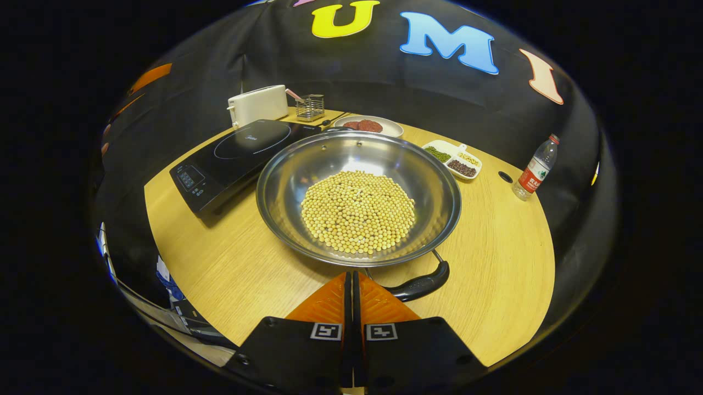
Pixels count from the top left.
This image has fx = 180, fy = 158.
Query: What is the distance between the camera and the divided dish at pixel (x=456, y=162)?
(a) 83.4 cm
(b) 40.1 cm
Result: (b)
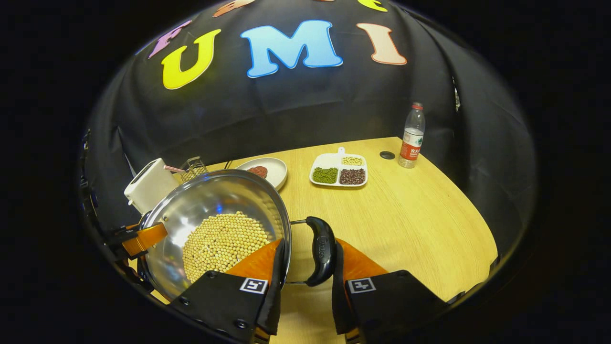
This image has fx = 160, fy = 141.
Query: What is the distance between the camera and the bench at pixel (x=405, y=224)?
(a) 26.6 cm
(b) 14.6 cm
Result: (a)
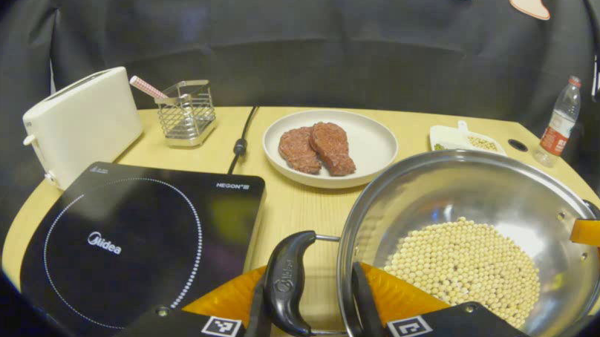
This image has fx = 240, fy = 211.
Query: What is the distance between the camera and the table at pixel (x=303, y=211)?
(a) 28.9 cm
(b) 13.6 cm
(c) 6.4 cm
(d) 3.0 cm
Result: (a)
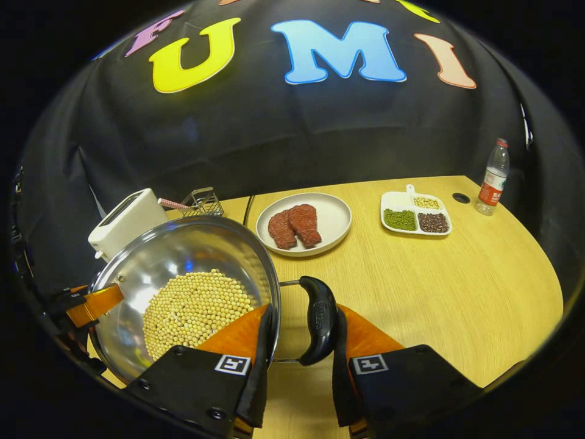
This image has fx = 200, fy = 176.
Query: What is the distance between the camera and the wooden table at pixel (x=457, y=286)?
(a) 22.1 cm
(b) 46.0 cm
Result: (a)
